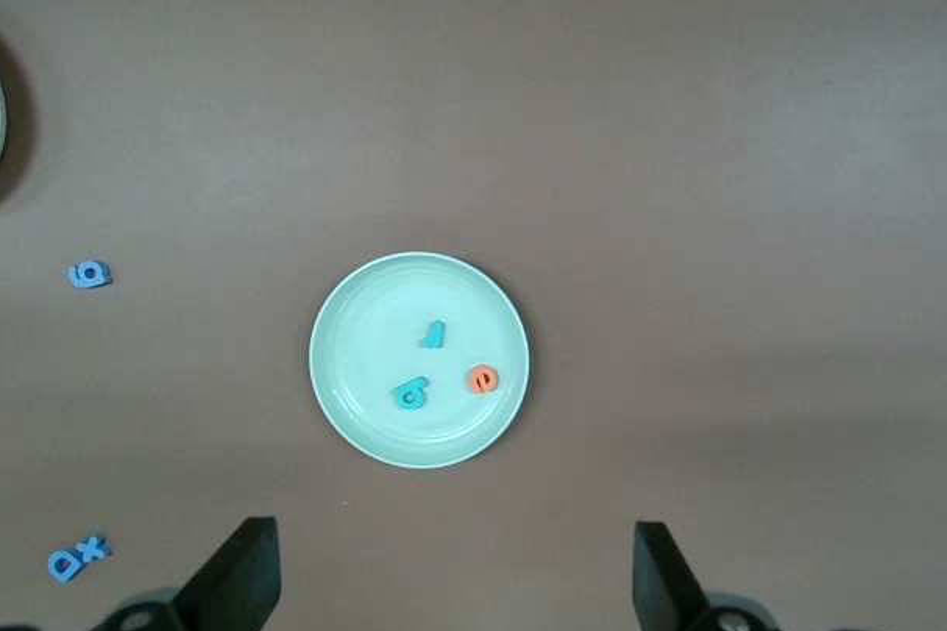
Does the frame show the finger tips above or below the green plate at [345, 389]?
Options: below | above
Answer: below
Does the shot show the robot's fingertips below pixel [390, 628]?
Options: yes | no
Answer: no
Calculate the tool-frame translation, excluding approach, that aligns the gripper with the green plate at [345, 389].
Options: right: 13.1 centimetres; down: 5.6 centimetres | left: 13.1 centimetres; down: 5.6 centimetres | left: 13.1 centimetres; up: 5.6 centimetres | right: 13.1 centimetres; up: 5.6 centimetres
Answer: left: 13.1 centimetres; down: 5.6 centimetres
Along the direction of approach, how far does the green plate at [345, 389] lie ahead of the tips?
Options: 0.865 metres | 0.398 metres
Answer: 0.398 metres
